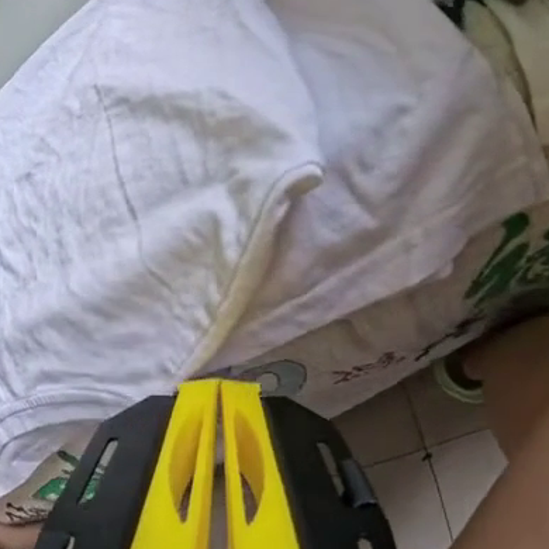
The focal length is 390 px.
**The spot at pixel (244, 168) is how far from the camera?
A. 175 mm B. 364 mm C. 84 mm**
A. 175 mm

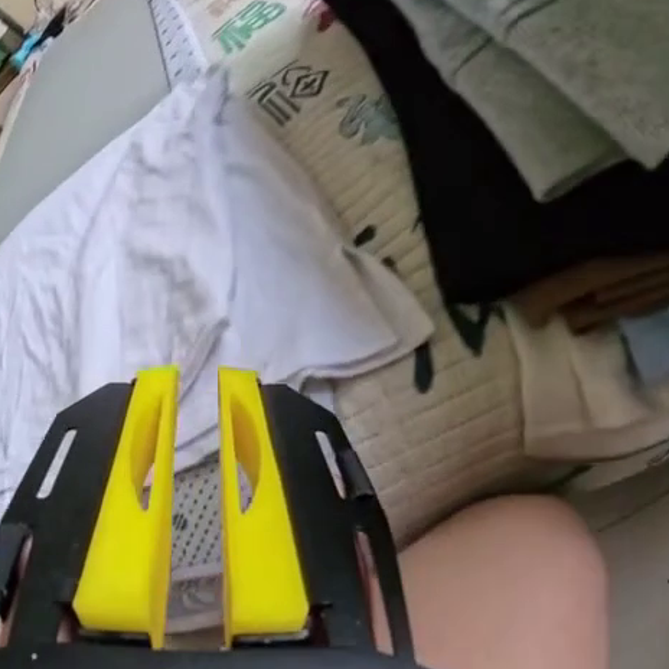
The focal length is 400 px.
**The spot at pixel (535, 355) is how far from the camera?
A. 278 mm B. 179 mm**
B. 179 mm

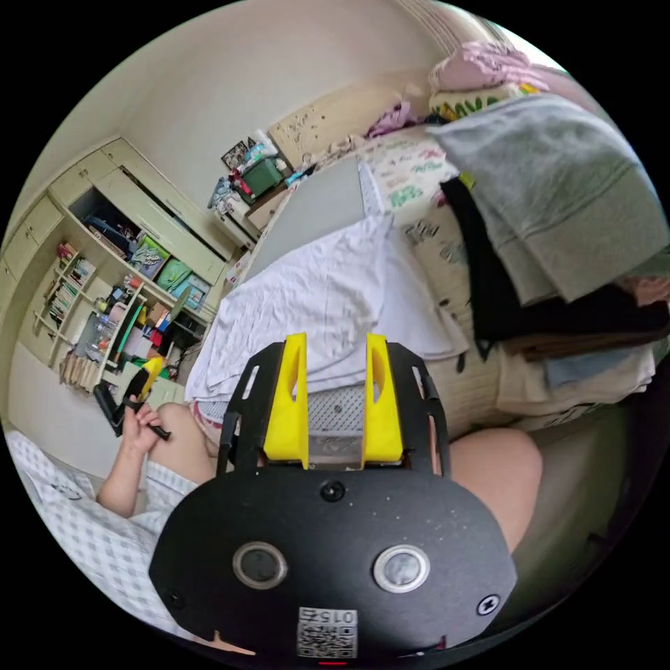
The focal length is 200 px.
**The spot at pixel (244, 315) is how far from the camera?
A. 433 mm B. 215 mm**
A. 433 mm

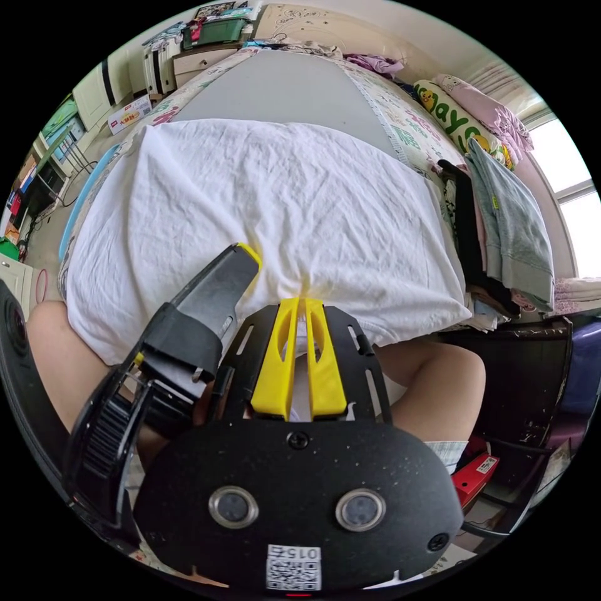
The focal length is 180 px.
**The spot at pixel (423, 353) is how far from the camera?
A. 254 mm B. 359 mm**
B. 359 mm

